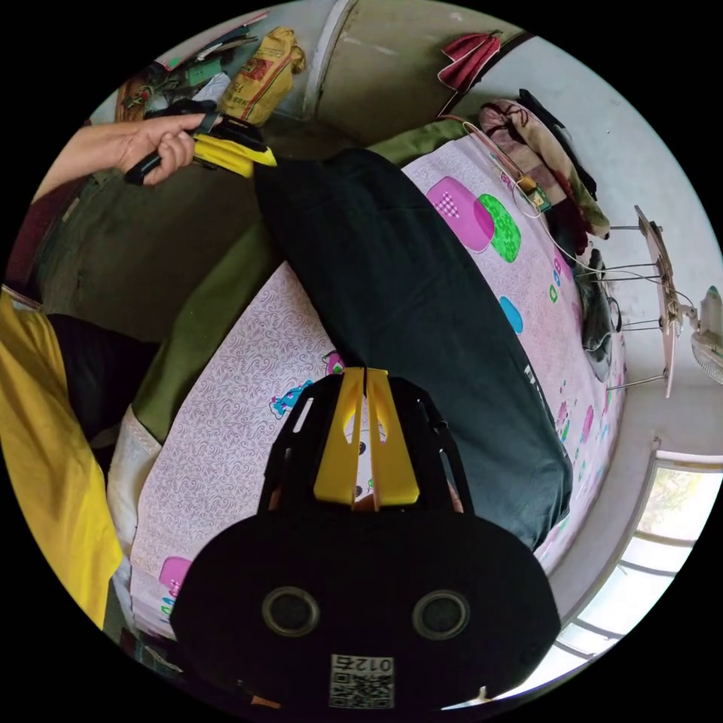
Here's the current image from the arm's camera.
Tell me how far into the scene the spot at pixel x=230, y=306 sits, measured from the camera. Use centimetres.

20.1

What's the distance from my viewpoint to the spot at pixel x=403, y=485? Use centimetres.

6.2

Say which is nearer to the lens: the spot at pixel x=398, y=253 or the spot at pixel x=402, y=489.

spot at pixel x=402, y=489

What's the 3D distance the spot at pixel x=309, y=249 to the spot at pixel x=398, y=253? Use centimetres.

11.1

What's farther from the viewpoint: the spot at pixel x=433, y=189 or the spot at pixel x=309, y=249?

spot at pixel x=433, y=189

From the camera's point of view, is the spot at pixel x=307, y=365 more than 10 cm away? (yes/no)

Yes.

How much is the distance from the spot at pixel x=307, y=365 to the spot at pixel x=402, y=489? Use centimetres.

19.0

